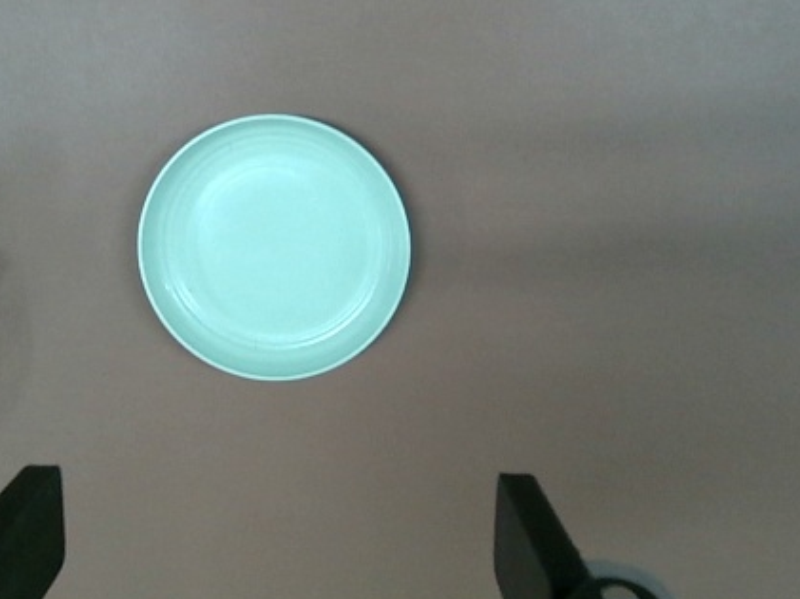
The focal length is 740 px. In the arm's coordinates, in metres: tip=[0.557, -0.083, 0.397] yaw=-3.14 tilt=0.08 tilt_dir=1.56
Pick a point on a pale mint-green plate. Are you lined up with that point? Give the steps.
Pale mint-green plate: at (272, 223)
Going straight down, the gripper lands at: (314, 231)
Gap right in the image ≈ -0.031 m
Gap up in the image ≈ 0.006 m
Image right, in the arm's axes = (cos(yaw), sin(yaw)) = (cos(-3.14), sin(-3.14)) = (-1.000, -0.002)
Image up, in the arm's axes = (-sin(yaw), cos(yaw)) = (0.002, -1.000)
Move = gap right × image right + gap up × image up = -0.031 × (-1.000, -0.002) + 0.006 × (0.002, -1.000) = (0.031, -0.006) m
New position = tip + move = (0.557, -0.083) + (0.031, -0.006) = (0.588, -0.089) m
Length of the move = √(0.031² + (-0.006)²) = 0.032 m
Lined up (within 0.02 m)? 0.032 ≥ 0.02, so no
